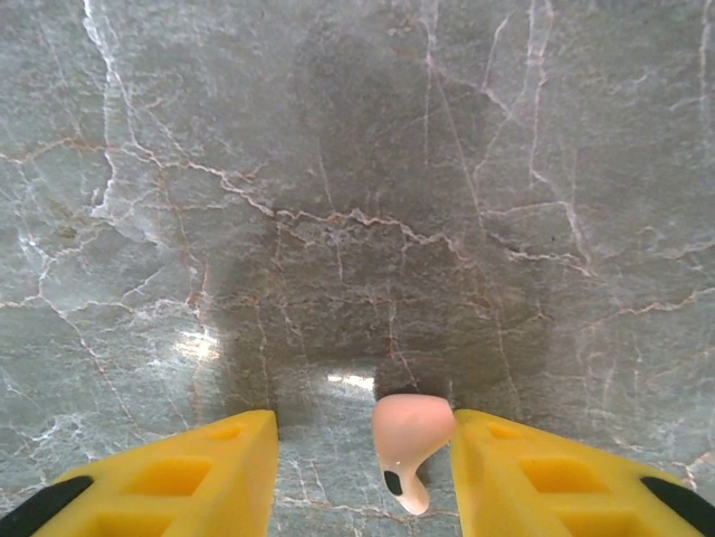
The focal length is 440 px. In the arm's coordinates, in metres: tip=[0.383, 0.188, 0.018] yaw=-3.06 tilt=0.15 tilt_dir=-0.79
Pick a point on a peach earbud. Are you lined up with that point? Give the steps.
Peach earbud: at (413, 424)
Spot straight below the gripper: (363, 427)
Error right in the picture ~ 0.010 m
Error up in the picture ~ 0.007 m
Picture right, in the arm's axes = (cos(yaw), sin(yaw)) = (cos(-3.06), sin(-3.06)) = (-0.997, -0.082)
Picture up, in the arm's axes = (-sin(yaw), cos(yaw)) = (0.082, -0.997)
Move = error right * picture right + error up * picture up = 0.010 * (-0.997, -0.082) + 0.007 * (0.082, -0.997) = (-0.009, -0.008) m
Goal = tip + move = (0.383, 0.188) + (-0.009, -0.008) = (0.374, 0.180) m
Distance to move = sqrt((-0.009)**2 + (-0.008)**2) = 0.012 m
Lined up (within 0.02 m)? 0.012 < 0.02, so yes
